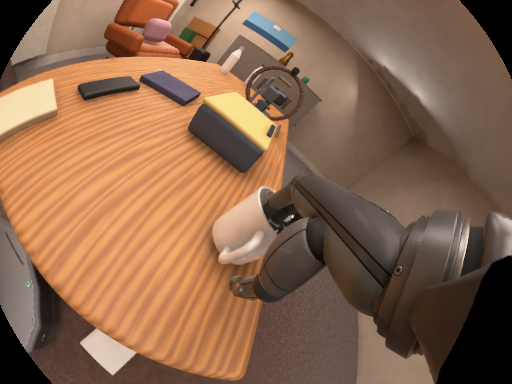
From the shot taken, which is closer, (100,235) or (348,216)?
(348,216)

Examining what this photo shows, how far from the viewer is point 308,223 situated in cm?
8.9

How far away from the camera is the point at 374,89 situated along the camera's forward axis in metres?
2.362

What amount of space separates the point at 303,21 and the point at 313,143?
264.3cm

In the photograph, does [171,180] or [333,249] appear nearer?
[333,249]

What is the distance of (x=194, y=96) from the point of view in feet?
1.452

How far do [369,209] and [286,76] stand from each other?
9.389ft

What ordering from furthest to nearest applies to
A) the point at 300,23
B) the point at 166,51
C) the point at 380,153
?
the point at 380,153, the point at 300,23, the point at 166,51

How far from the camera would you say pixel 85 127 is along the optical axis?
173 mm

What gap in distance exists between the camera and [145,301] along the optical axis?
0.442 feet

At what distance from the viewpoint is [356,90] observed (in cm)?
250.3

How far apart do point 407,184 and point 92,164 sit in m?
3.797

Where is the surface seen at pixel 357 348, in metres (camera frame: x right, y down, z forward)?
(1.383, 2.133, 1.273)

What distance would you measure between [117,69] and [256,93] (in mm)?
624

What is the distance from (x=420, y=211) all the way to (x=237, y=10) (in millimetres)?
4977

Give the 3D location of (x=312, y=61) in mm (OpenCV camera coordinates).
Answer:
(1071, -2473, 2398)

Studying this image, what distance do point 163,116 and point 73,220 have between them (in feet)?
0.997

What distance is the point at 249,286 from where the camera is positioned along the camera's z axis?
121mm

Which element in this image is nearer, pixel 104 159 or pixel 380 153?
pixel 104 159

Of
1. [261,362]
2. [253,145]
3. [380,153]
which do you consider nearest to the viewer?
[253,145]

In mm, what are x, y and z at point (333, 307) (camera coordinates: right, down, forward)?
(912, 1359, 1511)

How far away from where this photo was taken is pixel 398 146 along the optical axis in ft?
9.378

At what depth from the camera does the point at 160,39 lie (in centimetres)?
116.8
